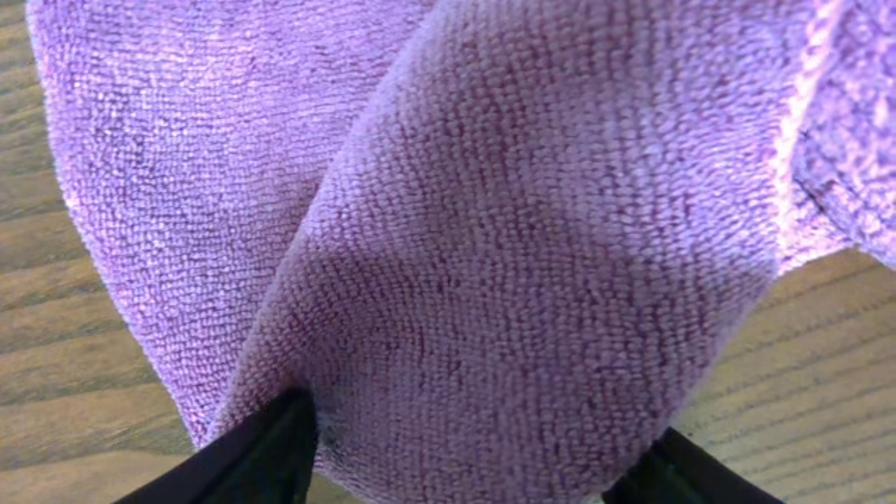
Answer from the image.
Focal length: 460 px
Across and up/down, how far is the cloth at <532, 240> from where the TCP is pointing in m? Return JSON. Positive means right and down.
Answer: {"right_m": 0.015, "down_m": -0.039}
Estimate how far from the lens the cloth at <532, 240> is. Give it in m. Return JSON.
Answer: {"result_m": 0.080}
